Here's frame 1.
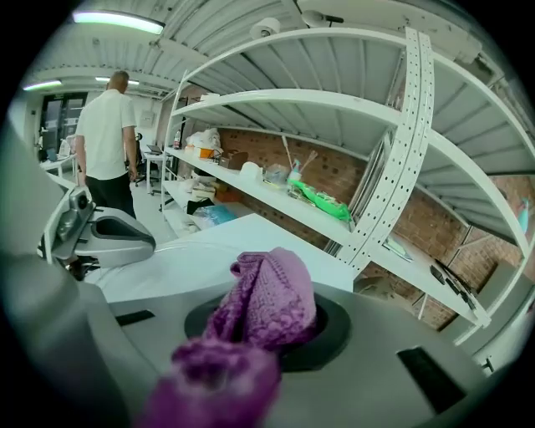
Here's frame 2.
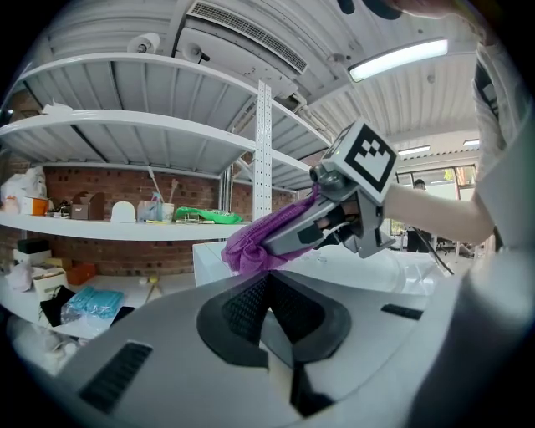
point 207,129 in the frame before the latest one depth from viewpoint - 116.0 centimetres.
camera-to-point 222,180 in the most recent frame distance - 107.1 centimetres.
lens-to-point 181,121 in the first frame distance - 121.8 centimetres.
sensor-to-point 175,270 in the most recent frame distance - 86.2 centimetres.
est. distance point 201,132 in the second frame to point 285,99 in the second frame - 155.5 centimetres.
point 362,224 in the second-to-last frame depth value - 34.0 centimetres.
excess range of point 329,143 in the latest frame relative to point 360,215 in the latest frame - 108.1 centimetres.
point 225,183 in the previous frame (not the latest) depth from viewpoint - 154.9 centimetres.
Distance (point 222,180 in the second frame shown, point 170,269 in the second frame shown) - 89.3 centimetres.
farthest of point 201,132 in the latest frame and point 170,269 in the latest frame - Point 170,269 in the latest frame.
